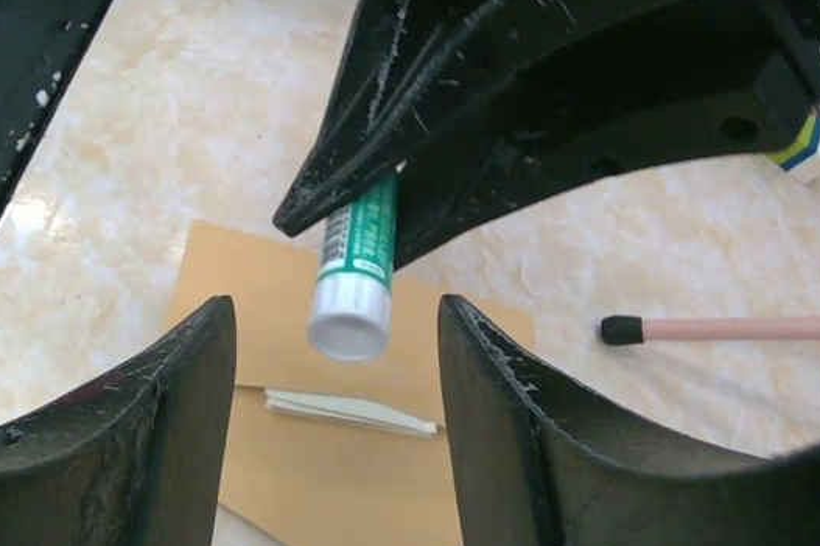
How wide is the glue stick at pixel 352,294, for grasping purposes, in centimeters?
1.7 centimeters
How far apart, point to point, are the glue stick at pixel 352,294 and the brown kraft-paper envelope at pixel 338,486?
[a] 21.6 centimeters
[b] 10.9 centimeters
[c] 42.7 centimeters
[a] 21.6 centimeters
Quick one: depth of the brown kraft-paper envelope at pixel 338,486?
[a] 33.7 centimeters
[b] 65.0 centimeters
[a] 33.7 centimeters
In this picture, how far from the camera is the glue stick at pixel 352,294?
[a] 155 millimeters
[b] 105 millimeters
[a] 155 millimeters
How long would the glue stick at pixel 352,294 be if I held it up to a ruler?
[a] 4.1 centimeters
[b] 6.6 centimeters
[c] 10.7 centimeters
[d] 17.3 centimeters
[a] 4.1 centimeters
